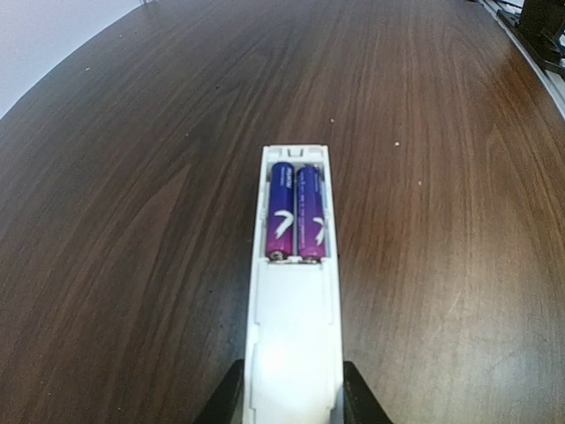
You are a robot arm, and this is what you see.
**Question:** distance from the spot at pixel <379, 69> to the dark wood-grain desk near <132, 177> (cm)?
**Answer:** 19.8 centimeters

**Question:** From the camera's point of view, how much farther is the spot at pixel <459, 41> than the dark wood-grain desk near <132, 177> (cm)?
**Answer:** 7.7 centimeters

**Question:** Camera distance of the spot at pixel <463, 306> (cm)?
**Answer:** 10.6 centimeters

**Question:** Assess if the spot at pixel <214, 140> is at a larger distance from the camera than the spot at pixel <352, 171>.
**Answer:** yes

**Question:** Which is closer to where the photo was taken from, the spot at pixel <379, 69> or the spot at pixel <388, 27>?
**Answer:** the spot at pixel <379, 69>

